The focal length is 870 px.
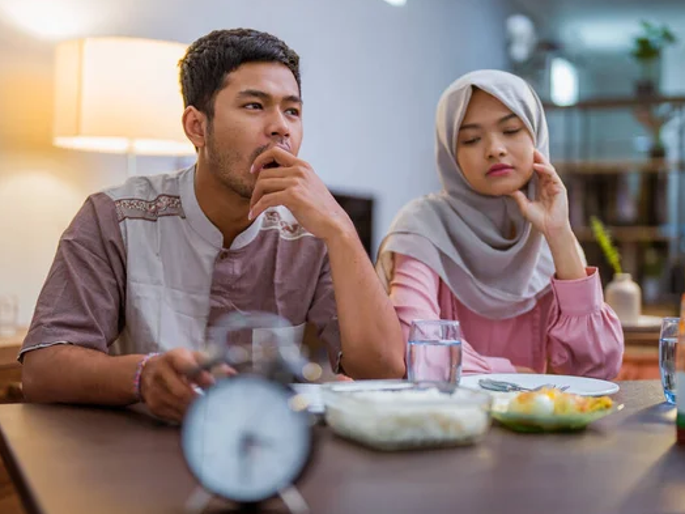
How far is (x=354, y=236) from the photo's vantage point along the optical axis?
1.53 metres

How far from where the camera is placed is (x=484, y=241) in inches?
80.5

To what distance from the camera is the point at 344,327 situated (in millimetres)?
1504

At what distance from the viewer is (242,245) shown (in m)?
1.65

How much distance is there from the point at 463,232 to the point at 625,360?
77.2 inches

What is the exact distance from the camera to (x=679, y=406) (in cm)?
104

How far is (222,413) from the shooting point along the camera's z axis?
0.77 meters

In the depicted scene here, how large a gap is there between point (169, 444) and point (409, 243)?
41.5 inches

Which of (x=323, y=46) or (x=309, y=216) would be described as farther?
(x=323, y=46)

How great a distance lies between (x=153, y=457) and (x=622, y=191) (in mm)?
6601

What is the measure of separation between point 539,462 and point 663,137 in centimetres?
681

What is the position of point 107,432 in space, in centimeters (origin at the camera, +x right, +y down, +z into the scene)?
(-28, 21, 103)

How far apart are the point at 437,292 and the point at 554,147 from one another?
5569mm

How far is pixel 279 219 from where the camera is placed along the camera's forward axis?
1.74 meters

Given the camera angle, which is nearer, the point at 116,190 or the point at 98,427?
the point at 98,427

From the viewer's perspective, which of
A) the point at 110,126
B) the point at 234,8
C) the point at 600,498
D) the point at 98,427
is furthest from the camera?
the point at 234,8

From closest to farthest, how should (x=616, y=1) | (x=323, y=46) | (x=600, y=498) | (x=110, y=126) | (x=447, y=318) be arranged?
1. (x=600, y=498)
2. (x=447, y=318)
3. (x=110, y=126)
4. (x=323, y=46)
5. (x=616, y=1)

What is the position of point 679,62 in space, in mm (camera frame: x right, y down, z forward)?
(3385, -1959, 8834)

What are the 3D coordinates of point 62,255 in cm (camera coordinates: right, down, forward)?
(-47, 0, 145)

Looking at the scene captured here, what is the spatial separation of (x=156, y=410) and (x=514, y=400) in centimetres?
44

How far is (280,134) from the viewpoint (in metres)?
1.60

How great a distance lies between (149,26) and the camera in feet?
11.0

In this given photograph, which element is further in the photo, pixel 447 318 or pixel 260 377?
pixel 447 318
